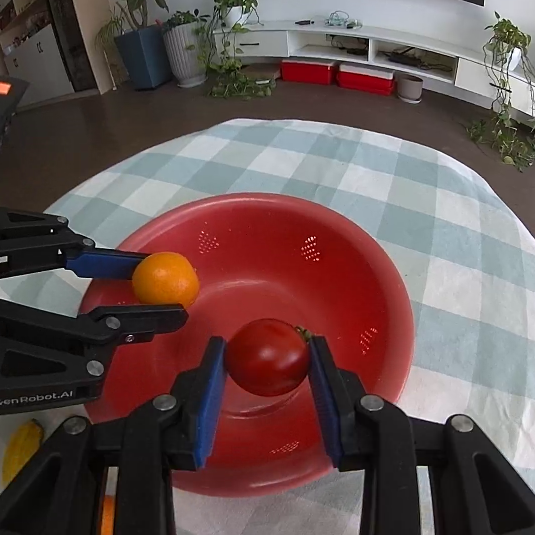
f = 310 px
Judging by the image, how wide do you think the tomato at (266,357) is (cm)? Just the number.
3.0

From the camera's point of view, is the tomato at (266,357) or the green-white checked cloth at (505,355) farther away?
green-white checked cloth

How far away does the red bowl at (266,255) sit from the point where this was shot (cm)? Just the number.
23.4

